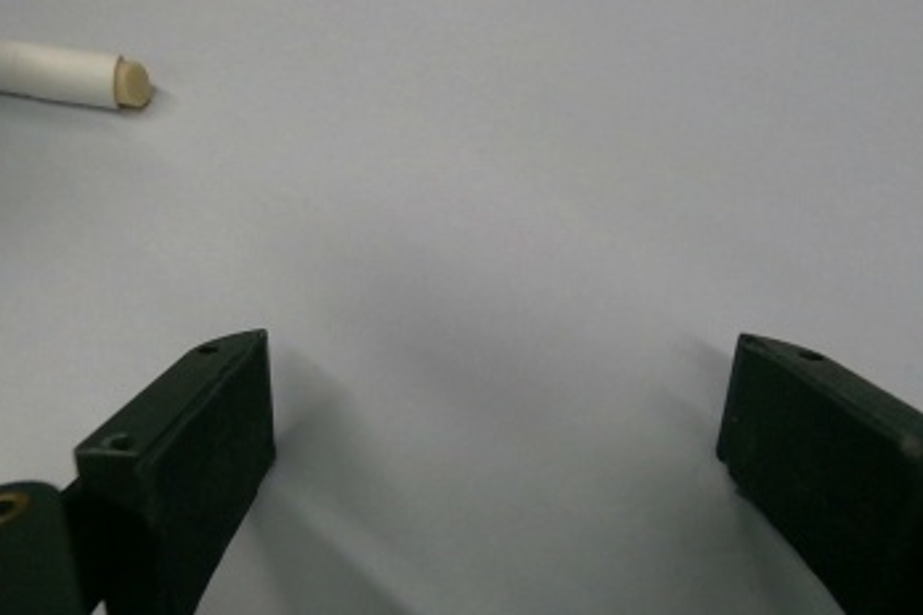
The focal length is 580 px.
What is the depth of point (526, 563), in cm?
9.2
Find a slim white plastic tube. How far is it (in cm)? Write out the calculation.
Position in the image: (70, 75)
Endpoints: (10, 92), (17, 42)
Span in pixels = sqrt((17 - 10)^2 + (92 - 42)^2) = 50 px
True span ≈ 1.2 cm
Distance from the camera = focal length * true span / span in pixels = 580 * 1.2 / 50 = 13.9 cm
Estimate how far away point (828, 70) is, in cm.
14.8
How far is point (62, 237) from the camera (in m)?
0.124
